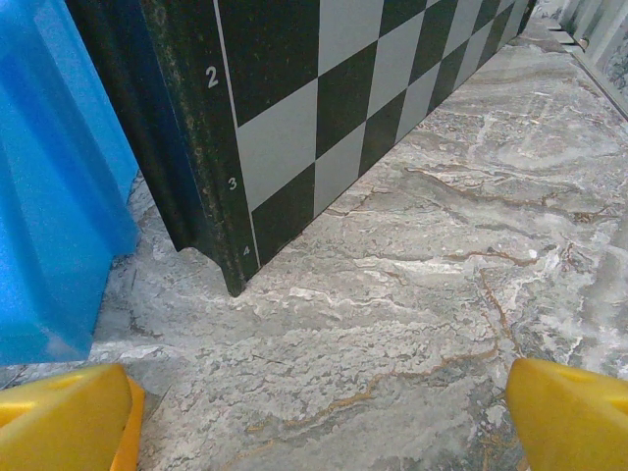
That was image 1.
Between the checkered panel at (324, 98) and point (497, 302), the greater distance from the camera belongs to point (497, 302).
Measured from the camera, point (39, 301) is 4.3 inches away.
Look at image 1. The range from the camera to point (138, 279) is 7.0 inches.
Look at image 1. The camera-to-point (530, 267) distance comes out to 7.3 inches.
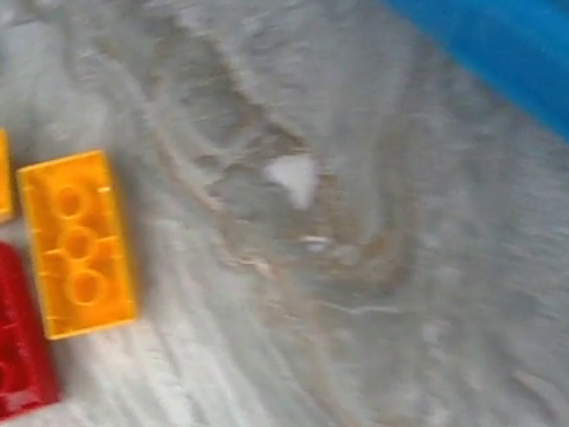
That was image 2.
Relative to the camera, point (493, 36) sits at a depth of 8.3 inches.
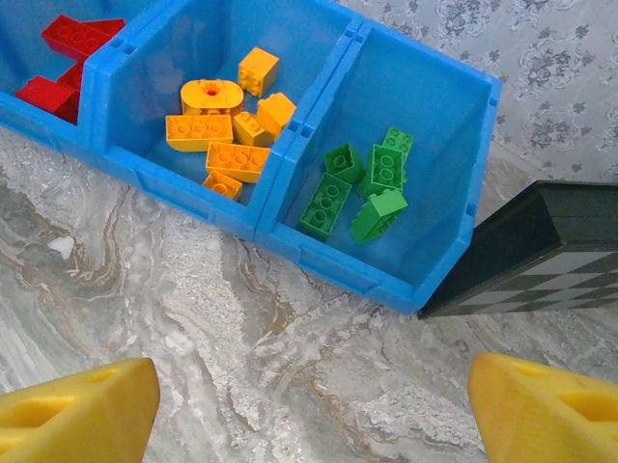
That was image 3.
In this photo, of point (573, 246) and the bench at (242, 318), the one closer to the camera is point (573, 246).
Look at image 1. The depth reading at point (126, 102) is 4.8 inches.
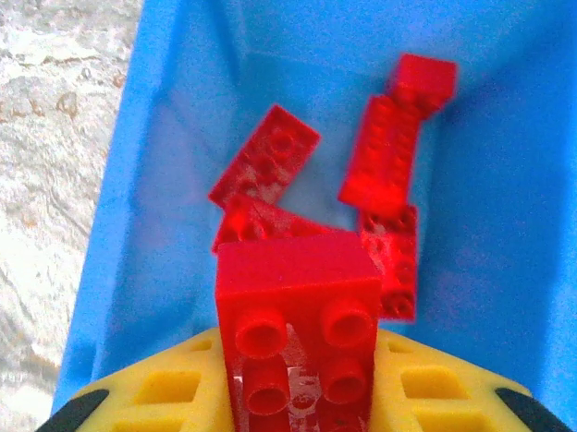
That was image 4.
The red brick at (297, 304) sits 2.4 inches from the camera.
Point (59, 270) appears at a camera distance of 8.5 inches.
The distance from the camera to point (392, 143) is 7.5 inches.
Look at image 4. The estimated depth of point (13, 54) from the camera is 8.8 inches.
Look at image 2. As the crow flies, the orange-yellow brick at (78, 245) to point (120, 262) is 0.7 inches.
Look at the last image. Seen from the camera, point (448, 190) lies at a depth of 7.6 inches.
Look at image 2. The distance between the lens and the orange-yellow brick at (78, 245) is 8.8 inches.
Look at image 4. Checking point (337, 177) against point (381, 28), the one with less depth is point (381, 28).
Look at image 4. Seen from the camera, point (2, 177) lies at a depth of 8.6 inches.
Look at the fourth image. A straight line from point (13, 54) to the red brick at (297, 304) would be 10.3 inches long.
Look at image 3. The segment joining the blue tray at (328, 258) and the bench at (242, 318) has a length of 3.7 inches.
